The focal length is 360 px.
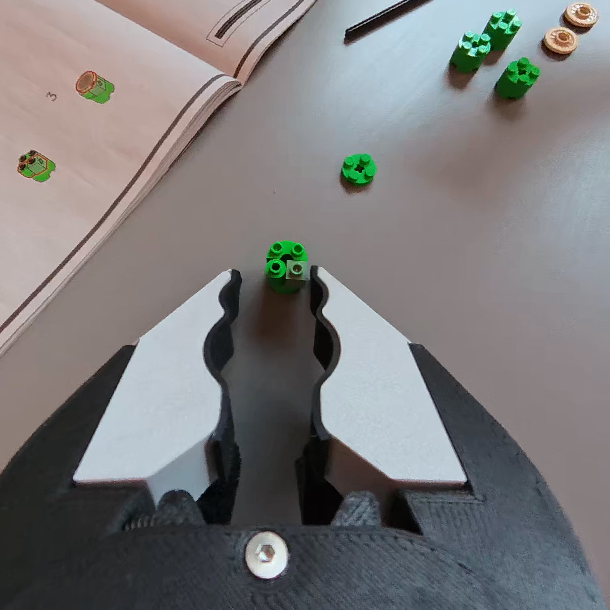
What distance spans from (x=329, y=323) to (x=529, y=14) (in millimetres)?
232

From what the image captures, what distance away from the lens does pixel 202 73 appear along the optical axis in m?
0.171

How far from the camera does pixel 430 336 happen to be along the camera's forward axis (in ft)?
0.507

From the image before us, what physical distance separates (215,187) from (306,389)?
3.98 inches

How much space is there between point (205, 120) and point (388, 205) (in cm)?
10.0

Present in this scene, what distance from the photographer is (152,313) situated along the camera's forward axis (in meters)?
0.146

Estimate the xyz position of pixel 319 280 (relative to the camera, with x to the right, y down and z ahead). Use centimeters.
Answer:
(0.4, -0.8, 12.3)

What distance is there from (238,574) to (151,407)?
3.9 cm

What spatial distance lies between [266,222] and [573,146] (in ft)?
0.512

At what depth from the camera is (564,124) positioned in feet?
0.628

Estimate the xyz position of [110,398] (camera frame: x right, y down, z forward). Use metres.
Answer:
(-0.043, 0.021, 0.076)

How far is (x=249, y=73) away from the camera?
0.603 feet

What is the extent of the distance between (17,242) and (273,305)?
0.117 meters

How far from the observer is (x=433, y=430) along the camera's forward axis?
7.4 cm

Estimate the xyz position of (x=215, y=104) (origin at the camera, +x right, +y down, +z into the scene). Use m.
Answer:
(-0.045, -0.098, 0.172)

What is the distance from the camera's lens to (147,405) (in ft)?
0.245

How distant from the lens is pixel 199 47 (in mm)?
185

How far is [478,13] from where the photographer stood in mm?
210
